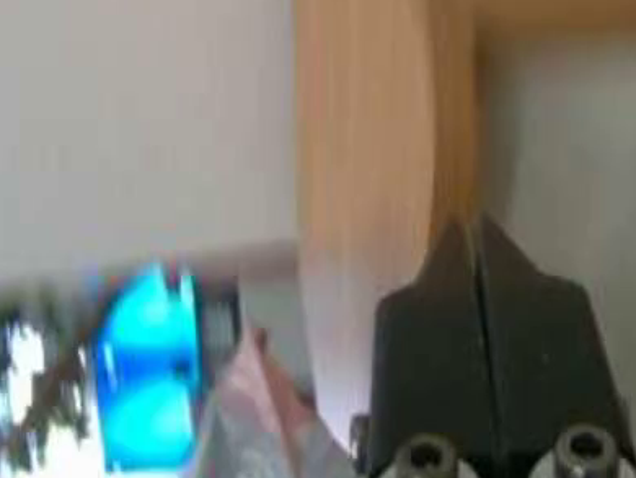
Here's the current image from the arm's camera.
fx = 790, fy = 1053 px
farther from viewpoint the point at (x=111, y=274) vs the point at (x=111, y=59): point at (x=111, y=274)
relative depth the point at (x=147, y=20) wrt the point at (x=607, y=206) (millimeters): 351
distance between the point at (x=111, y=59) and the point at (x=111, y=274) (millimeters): 172
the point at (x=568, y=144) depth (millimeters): 236
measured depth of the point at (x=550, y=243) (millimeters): 260
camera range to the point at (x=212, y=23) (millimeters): 616
